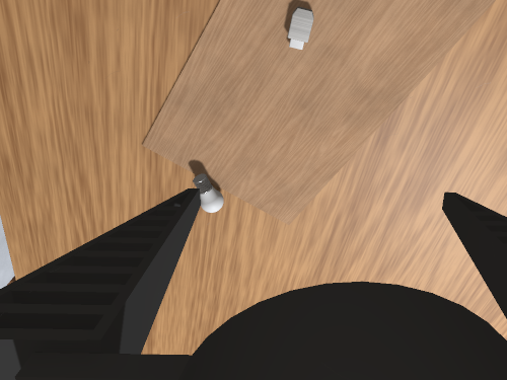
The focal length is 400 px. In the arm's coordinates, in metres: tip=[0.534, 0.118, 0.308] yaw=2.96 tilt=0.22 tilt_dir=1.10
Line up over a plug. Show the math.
Plug: at (300, 27)
Going straight down, the gripper lands at: (325, 19)
Gap right in the image ≈ -0.022 m
Gap up in the image ≈ -0.005 m
Image right, in the arm's axes = (cos(yaw), sin(yaw)) = (cos(2.96), sin(2.96)) = (-0.984, 0.181)
Image up, in the arm's axes = (-sin(yaw), cos(yaw)) = (-0.181, -0.984)
Move = gap right * image right + gap up * image up = -0.022 * (-0.984, 0.181) + (-0.005) * (-0.181, -0.984) = (0.023, 0.001) m
Target = tip + move = (0.534, 0.118) + (0.023, 0.001) = (0.557, 0.119) m
Distance to move = sqrt(0.023^2 + 0.001^2) = 0.023 m
Lined up to begin with (within 0.02 m)? 0.023 >= 0.02, so no
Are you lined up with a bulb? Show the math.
Bulb: at (208, 195)
Going straight down, the gripper lands at: (325, 19)
Gap right in the image ≈ -0.124 m
Gap up in the image ≈ -0.196 m
Image right, in the arm's axes = (cos(yaw), sin(yaw)) = (cos(2.96), sin(2.96)) = (-0.984, 0.181)
Image up, in the arm's axes = (-sin(yaw), cos(yaw)) = (-0.181, -0.984)
Move = gap right * image right + gap up * image up = -0.124 * (-0.984, 0.181) + (-0.196) * (-0.181, -0.984) = (0.157, 0.170) m
Target = tip + move = (0.534, 0.118) + (0.157, 0.170) = (0.691, 0.288) m
Distance to move = sqrt(0.157^2 + 0.170^2) = 0.231 m
Lined up (within 0.02 m)? 0.231 >= 0.02, so no
